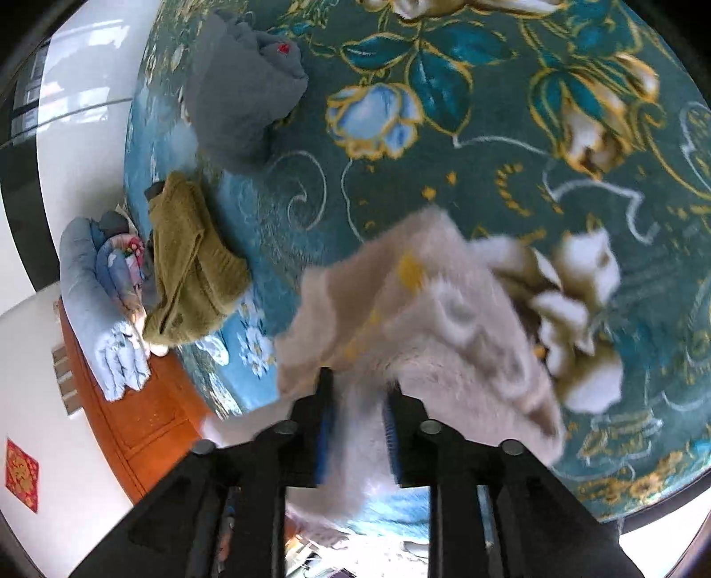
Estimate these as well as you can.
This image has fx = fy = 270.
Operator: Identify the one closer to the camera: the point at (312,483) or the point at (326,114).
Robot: The point at (312,483).
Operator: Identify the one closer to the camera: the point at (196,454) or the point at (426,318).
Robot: The point at (196,454).
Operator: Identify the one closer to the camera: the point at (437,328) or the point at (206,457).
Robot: The point at (206,457).
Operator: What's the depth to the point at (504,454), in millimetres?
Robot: 61 mm.
